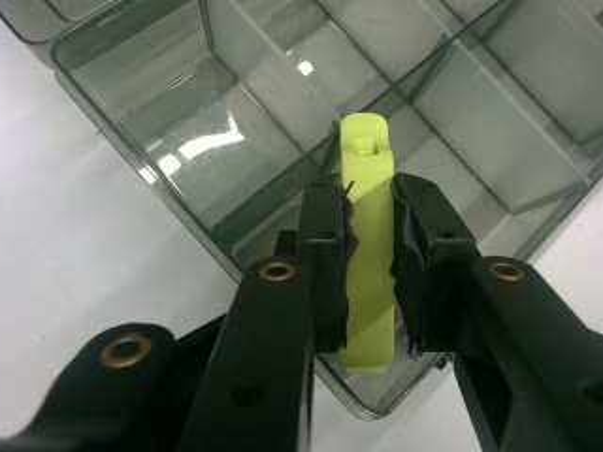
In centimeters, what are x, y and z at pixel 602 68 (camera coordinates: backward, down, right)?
(-14.1, -5.8, 11.1)

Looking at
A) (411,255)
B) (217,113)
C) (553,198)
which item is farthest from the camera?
(217,113)

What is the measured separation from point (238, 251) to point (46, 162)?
72 millimetres

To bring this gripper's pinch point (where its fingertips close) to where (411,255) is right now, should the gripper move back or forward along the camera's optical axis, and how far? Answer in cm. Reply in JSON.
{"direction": "back", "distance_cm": 3.6}

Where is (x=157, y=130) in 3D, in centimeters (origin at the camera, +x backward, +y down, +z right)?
(-15.3, -3.4, -5.1)

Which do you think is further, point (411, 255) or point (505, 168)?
point (505, 168)

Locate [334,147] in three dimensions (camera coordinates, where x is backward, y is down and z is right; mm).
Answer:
(-124, -24, 10)

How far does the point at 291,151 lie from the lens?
0.156 metres

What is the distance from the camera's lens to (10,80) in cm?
15.2

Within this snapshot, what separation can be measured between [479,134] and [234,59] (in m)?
0.093

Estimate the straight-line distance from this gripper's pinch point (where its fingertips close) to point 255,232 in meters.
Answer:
0.053

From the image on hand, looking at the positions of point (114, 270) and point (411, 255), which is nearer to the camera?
point (411, 255)

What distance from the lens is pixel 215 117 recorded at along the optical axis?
15.6 cm

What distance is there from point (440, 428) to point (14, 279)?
152mm

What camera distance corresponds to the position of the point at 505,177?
0.490 ft

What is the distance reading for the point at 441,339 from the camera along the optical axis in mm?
71

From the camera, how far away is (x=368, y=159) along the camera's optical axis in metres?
0.092

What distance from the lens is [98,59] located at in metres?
0.130

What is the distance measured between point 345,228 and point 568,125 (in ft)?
0.470

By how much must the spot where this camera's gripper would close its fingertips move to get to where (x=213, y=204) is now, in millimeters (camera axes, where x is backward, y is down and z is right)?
(-39, -10, -51)

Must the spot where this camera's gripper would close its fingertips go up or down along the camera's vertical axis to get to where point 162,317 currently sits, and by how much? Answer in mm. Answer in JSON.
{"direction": "down", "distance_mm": 28}

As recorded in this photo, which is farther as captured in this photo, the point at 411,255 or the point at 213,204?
the point at 213,204

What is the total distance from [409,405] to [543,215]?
0.095 meters

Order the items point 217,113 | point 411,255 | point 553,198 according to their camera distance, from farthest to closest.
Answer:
1. point 217,113
2. point 553,198
3. point 411,255

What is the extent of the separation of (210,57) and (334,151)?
7.0 centimetres

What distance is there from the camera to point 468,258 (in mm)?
67

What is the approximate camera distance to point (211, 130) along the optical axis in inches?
6.10
